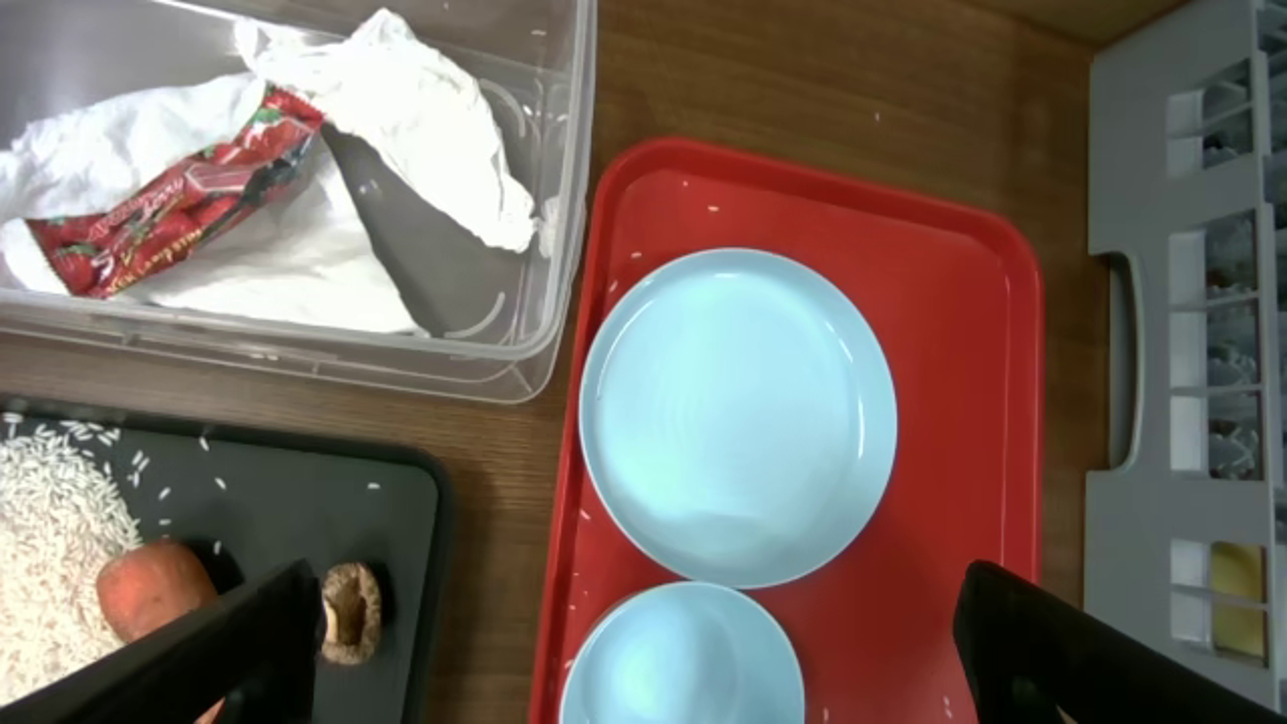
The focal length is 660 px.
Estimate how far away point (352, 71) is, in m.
0.321
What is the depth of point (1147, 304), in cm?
41.3
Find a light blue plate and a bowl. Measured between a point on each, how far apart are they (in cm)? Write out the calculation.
Light blue plate: pixel (739, 411), depth ≈ 37.3 cm
Bowl: pixel (686, 660), depth ≈ 34.2 cm
Gap across the image ≈ 13.3 cm
Depth gap = 37.3 - 34.2 = 3.1 cm
Total distance = √(gap across the image² + depth gap²) = √(13.3² + 3.1²) = 13.7 cm
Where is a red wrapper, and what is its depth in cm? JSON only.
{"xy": [109, 248], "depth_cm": 27.6}
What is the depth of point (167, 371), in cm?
31.0
